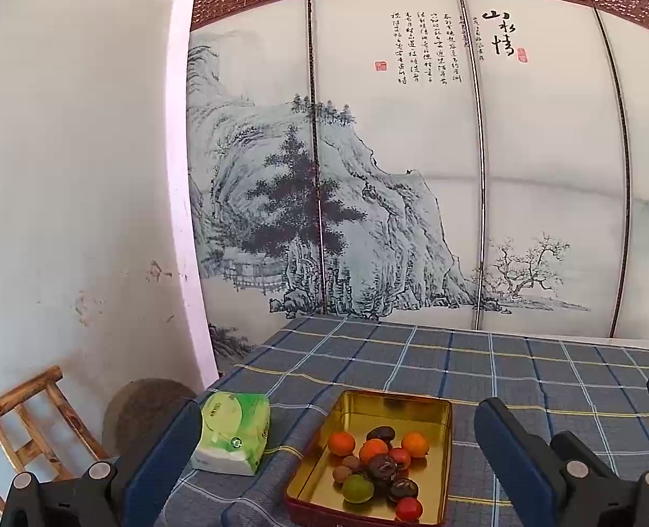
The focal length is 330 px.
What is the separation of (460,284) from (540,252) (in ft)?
0.905

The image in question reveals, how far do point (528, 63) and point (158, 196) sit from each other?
4.369ft

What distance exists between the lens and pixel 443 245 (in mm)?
924

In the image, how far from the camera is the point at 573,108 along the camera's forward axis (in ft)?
2.277

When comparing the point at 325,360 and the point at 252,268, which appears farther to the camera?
the point at 252,268

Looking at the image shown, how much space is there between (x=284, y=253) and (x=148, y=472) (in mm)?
1005

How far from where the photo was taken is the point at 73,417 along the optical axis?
1.791ft

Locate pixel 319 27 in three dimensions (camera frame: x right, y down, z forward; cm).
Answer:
(-2.5, -79.5, 87.7)

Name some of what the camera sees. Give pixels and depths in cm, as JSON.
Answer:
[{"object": "gold-lined red rectangular tin", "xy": [396, 404], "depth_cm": 46.5}]

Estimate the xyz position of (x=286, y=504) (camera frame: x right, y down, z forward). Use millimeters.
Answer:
(-44, 256, 277)

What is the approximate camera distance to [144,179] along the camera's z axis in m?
1.013

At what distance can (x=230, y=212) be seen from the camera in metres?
1.086

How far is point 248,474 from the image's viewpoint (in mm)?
358

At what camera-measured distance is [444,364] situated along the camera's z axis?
642 millimetres

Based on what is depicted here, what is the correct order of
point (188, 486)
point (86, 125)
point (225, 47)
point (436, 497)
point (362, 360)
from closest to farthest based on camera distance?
point (436, 497)
point (188, 486)
point (362, 360)
point (86, 125)
point (225, 47)

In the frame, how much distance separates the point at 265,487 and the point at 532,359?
24.88 inches

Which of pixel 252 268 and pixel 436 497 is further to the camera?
pixel 252 268

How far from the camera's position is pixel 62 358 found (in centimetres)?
69.2
